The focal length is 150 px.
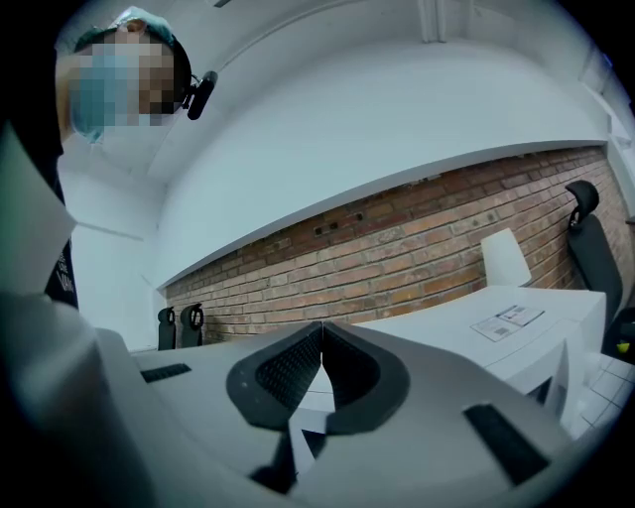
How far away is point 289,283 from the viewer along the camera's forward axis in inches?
27.73

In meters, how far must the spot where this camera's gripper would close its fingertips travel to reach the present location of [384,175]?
0.52

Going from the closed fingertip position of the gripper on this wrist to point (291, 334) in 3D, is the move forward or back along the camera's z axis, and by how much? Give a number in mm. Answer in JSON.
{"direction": "back", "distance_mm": 24}

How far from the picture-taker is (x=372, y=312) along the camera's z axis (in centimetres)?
53.9

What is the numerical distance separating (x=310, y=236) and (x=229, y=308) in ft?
2.36

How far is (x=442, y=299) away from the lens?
0.45 meters

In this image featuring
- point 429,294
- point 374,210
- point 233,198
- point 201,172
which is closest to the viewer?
point 429,294

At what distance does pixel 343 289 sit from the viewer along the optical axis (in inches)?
23.57

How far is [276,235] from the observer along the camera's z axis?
2.557ft

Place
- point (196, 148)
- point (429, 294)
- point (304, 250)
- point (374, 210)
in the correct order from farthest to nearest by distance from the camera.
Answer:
1. point (196, 148)
2. point (304, 250)
3. point (374, 210)
4. point (429, 294)

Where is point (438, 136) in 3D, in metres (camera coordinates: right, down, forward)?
(0.445, -0.427, 0.399)

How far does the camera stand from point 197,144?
1.32m

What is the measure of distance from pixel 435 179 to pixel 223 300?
1367mm

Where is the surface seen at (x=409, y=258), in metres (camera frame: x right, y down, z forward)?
(0.336, 0.036, 0.520)

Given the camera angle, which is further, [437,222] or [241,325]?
[241,325]

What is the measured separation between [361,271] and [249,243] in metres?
0.59

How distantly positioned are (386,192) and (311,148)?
39.3 cm

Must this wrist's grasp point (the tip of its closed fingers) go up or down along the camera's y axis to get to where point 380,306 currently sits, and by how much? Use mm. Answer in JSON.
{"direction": "down", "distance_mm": 166}

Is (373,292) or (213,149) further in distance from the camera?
(213,149)

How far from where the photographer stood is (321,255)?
661 mm

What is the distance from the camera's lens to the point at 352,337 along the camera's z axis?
0.08 m

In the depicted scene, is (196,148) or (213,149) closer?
(213,149)

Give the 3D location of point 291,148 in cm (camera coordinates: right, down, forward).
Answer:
(-14.6, -50.4, 66.1)

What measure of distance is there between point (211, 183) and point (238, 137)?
0.42 meters

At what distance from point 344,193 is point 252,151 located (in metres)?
0.71

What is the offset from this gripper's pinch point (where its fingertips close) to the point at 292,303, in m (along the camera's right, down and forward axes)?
(-0.127, 0.204, 0.574)

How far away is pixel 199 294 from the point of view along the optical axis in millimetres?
1038
